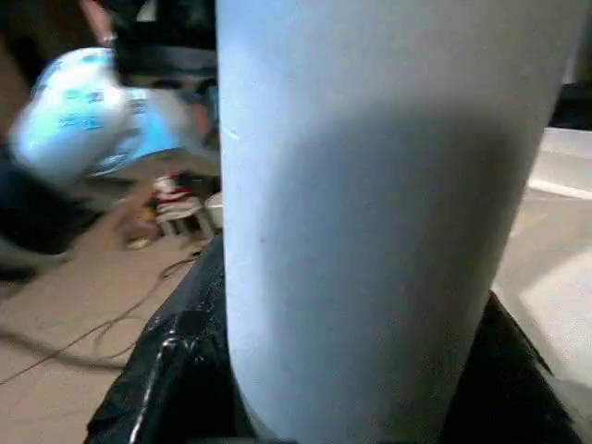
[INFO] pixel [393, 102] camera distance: 42 millimetres
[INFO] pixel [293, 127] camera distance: 45 millimetres
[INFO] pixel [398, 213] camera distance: 48 millimetres
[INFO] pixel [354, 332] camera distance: 57 millimetres
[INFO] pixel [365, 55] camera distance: 40 millimetres
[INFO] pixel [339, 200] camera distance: 48 millimetres
